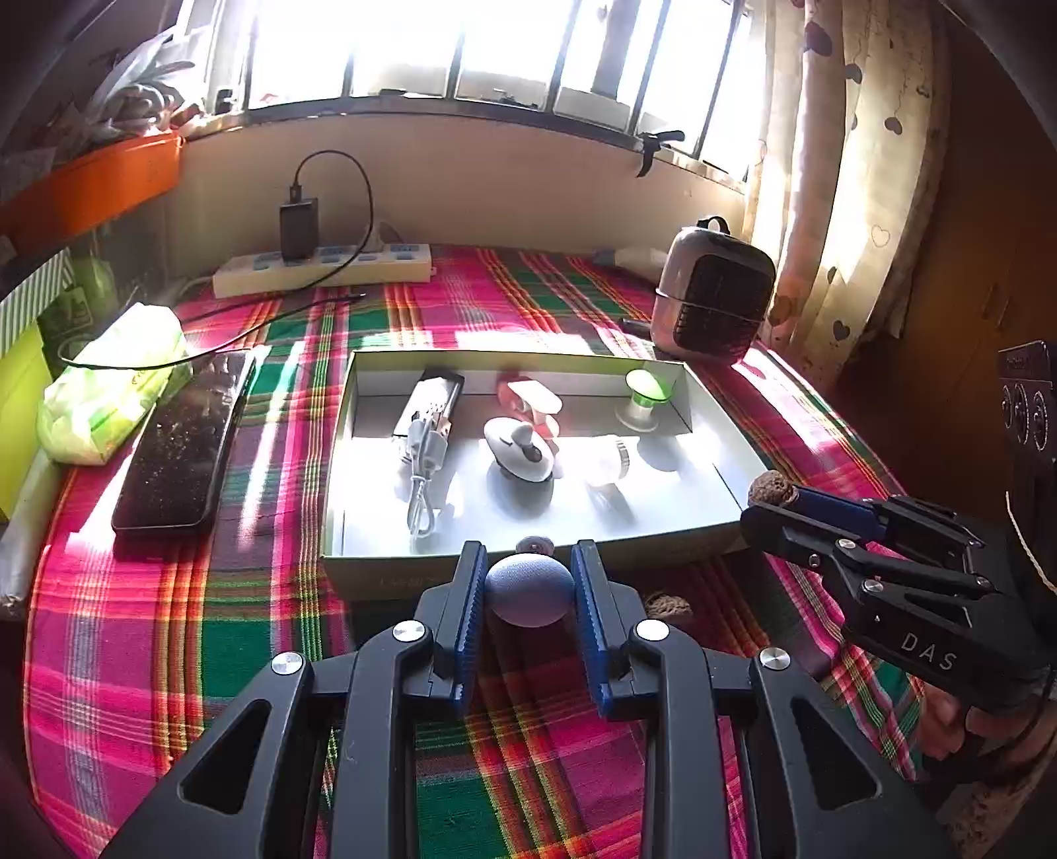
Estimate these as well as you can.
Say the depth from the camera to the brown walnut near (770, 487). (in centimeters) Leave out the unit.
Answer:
14.9
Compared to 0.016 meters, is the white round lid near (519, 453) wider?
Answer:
yes
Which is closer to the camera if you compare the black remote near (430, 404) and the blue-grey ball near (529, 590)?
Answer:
blue-grey ball
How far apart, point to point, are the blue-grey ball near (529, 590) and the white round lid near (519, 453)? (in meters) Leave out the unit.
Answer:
0.114
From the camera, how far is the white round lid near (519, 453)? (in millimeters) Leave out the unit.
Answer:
213
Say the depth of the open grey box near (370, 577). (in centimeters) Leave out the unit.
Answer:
14.5
